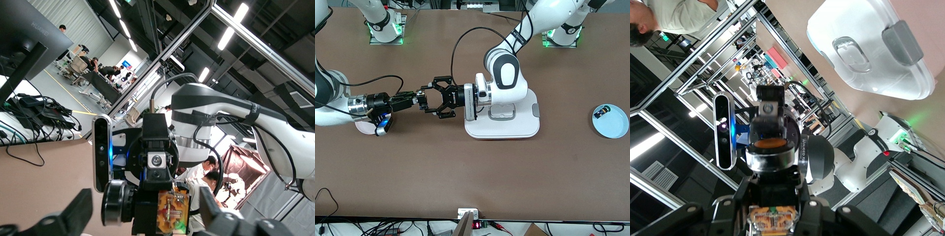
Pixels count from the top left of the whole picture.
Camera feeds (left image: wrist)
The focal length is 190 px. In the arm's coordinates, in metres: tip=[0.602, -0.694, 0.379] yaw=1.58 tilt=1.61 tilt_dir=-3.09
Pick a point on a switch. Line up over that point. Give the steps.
Switch: at (172, 214)
Spot straight below the gripper: (146, 192)
Offset right in the image ≈ 0.030 m
Offset up in the image ≈ -0.001 m
Image right, in the arm's axes = (cos(yaw), sin(yaw)) = (cos(1.58), sin(1.58)) = (-0.009, 1.000)
Image up, in the arm's axes = (-sin(yaw), cos(yaw)) = (-1.000, -0.009)
Move = offset right · image right + offset up · image up = 0.030 · (-0.009, 1.000) + (-0.001) · (-1.000, -0.009) = (0.001, 0.030) m
Goal = tip + move = (0.602, -0.694) + (0.001, 0.030) = (0.603, -0.664) m
Length of the move = √(0.001² + 0.030²) = 0.030 m
Lined up before the move (within 0.02 m)? 0.030 ≥ 0.02, so no
